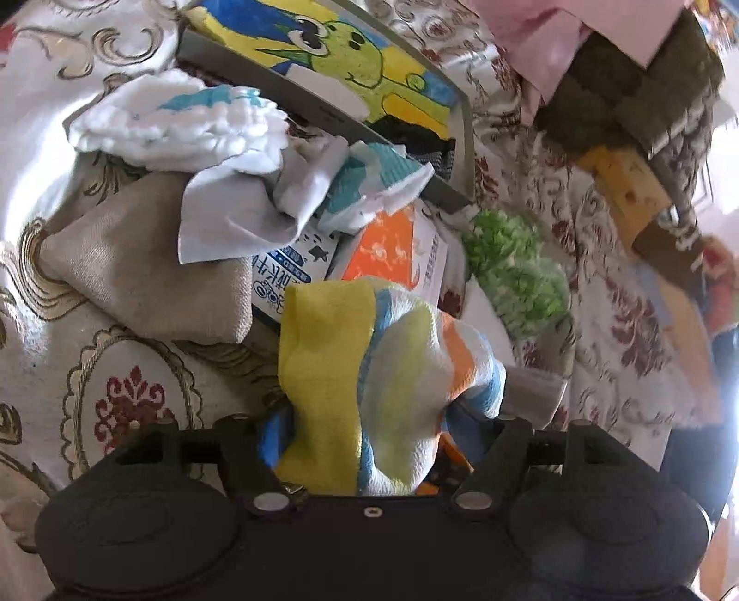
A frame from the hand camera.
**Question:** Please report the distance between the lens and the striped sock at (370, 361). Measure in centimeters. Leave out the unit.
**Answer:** 12.7

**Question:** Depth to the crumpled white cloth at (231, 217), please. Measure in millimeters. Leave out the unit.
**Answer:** 134

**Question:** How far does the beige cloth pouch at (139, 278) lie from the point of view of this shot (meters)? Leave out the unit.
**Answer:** 0.117

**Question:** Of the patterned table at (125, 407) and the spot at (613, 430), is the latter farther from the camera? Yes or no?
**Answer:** Yes.

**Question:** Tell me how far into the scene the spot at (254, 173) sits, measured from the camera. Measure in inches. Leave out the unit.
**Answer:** 5.8

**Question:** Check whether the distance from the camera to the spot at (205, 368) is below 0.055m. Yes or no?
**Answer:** No.

